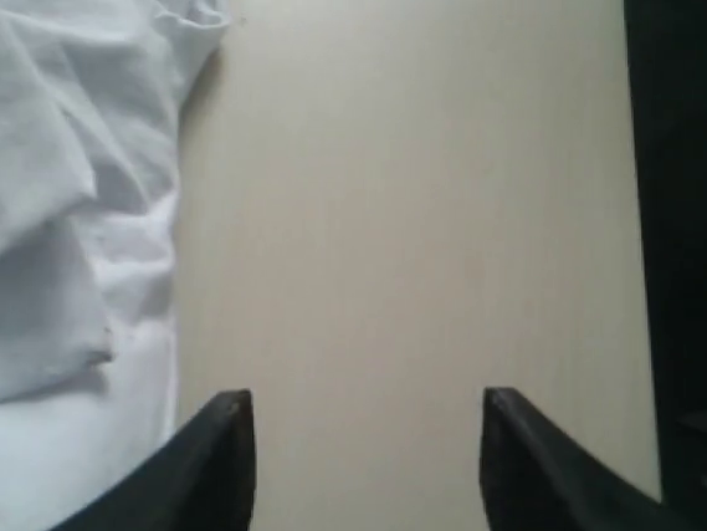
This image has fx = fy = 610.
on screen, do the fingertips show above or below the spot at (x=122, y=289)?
Below
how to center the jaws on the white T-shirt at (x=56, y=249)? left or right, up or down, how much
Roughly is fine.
3 inches to the left / 1 inch up
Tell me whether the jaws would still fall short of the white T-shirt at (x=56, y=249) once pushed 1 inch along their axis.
Yep
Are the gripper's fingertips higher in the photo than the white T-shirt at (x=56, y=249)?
Nope
